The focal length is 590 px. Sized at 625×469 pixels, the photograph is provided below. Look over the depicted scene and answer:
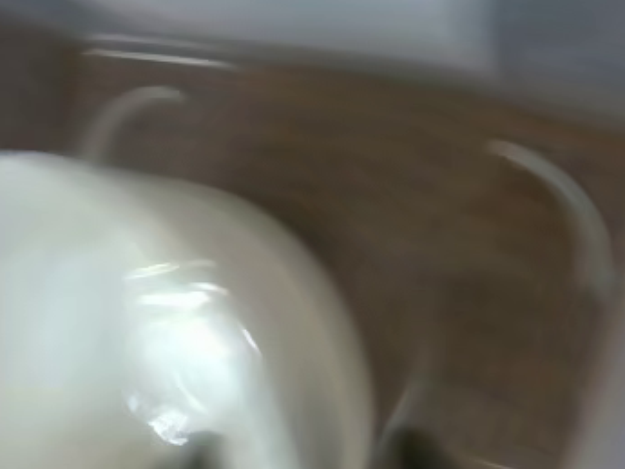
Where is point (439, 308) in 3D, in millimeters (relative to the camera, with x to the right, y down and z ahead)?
(31, 19, 147)

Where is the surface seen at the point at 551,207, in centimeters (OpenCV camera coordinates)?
(5.4, -0.6, 13.6)

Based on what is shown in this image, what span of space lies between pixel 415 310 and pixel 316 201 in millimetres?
38

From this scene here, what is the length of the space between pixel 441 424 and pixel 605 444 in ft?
0.122

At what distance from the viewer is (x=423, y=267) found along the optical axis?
0.484 feet

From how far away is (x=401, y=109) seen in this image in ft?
0.482

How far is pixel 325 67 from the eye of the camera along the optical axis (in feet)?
0.501

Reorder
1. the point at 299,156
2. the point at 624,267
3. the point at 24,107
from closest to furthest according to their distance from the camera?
1. the point at 624,267
2. the point at 299,156
3. the point at 24,107

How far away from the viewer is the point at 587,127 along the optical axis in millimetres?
132

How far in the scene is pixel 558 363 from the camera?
13.8 centimetres

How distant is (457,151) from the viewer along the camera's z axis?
0.143 m

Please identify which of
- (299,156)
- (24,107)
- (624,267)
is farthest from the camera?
(24,107)

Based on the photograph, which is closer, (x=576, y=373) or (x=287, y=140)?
(x=576, y=373)

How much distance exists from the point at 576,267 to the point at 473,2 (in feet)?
0.215

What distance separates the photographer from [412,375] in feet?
0.492

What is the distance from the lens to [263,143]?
159 mm

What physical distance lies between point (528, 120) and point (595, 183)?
0.067 feet

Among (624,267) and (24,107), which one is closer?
(624,267)

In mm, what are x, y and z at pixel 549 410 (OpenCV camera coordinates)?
(56, 41, 139)

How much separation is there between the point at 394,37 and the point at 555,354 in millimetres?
85

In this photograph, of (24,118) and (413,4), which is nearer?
(413,4)

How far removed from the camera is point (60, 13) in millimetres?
184

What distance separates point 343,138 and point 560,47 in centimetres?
5.4
